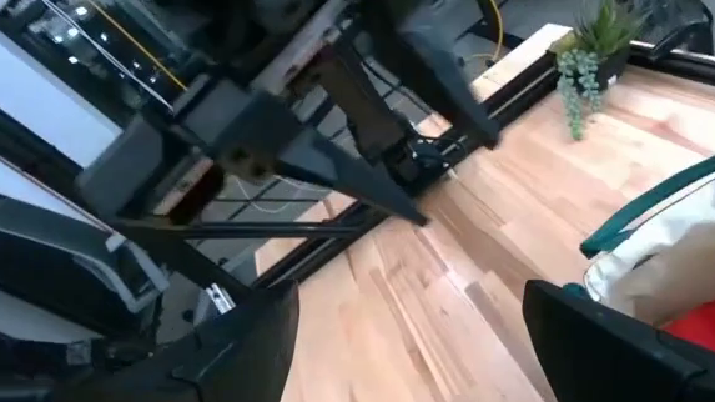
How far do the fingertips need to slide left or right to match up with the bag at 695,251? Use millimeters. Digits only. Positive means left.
-232
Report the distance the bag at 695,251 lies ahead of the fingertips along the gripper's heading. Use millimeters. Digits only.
187
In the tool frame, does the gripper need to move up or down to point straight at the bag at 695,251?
down
